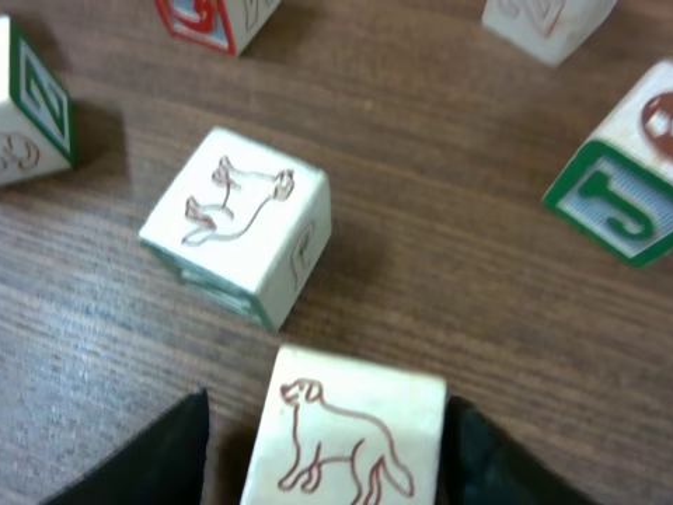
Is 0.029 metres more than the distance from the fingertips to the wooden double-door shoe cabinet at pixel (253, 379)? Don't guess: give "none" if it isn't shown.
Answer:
none
